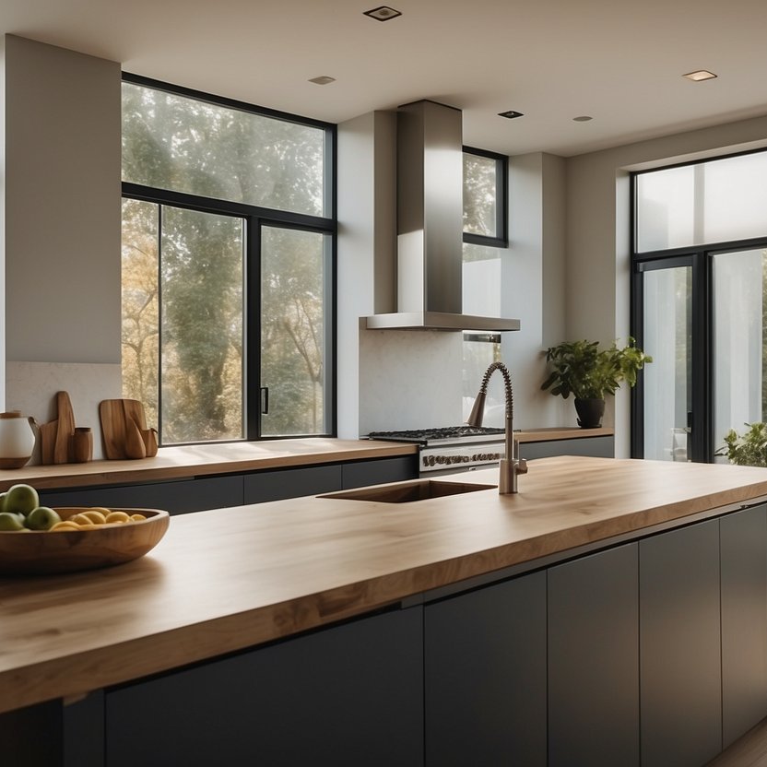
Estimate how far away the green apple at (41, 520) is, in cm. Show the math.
Endpoints: (25, 519), (61, 519)
Real size ~ 6.5 cm
Apparent size = 61 - 25 = 36 px
Focal length ~ 860 px
Depth = focal length * real size / apparent size = 860 * 6.5 / 36 = 155.3 cm
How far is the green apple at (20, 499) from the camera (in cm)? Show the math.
Endpoints: (3, 499), (39, 499)
Real size ~ 6.7 cm
Apparent size = 39 - 3 = 36 px
Depth = focal length * real size / apparent size = 860 * 6.7 / 36 = 160.1 cm
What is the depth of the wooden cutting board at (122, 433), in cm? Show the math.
Endpoints: (122, 398), (122, 460)
Real size ~ 29.6 cm
Apparent size = 460 - 398 = 62 px
Depth = focal length * real size / apparent size = 860 * 29.6 / 62 = 410.6 cm
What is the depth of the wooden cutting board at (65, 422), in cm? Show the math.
Endpoints: (65, 391), (64, 463)
Real size ~ 33.3 cm
Apparent size = sqrt((65 - 64)**2 + (463 - 391)**2) = 72 px
Depth = focal length * real size / apparent size = 860 * 33.3 / 72 = 397.7 cm
